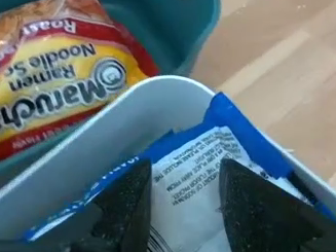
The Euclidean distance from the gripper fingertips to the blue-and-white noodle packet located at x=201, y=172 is 0.6 centimeters.
